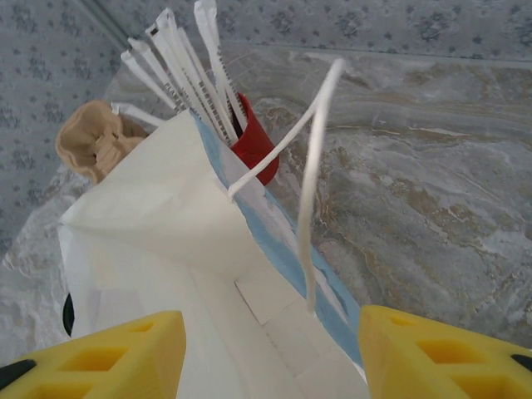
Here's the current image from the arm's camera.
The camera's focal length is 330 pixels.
* **distance from fingertips to the red cup:** 32 cm
